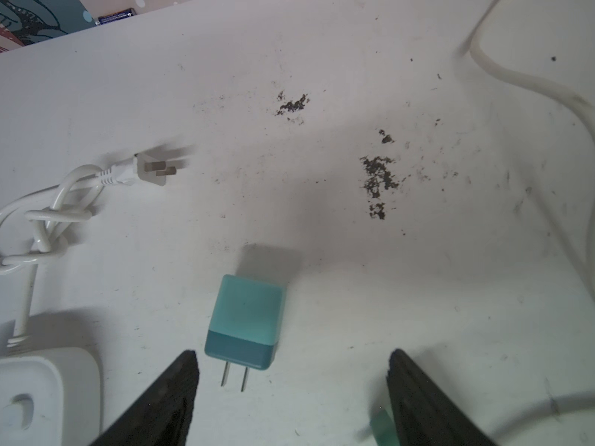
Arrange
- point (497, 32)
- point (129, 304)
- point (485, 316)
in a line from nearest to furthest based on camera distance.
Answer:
1. point (485, 316)
2. point (129, 304)
3. point (497, 32)

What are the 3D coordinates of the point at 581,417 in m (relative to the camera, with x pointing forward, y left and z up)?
(0.148, -0.163, -0.104)

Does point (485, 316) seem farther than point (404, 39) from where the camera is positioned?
No

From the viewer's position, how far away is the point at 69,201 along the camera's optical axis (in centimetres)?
20.2

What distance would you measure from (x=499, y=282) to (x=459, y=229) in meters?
0.039

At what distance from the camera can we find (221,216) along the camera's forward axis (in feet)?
0.634

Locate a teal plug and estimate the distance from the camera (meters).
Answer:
(244, 320), 0.150 meters

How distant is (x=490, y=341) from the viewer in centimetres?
16.0

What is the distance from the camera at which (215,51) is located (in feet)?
0.752

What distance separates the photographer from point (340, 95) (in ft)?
0.681

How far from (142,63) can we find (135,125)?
2.46 inches

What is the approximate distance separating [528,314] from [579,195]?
8.7 cm

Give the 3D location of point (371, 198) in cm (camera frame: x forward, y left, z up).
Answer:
(18.6, -5.5, 1.7)

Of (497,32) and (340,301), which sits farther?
(497,32)

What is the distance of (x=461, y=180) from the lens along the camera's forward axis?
0.184 m

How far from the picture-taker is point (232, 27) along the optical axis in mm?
234

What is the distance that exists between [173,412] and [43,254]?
0.576 ft

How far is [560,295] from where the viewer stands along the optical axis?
16.2 centimetres
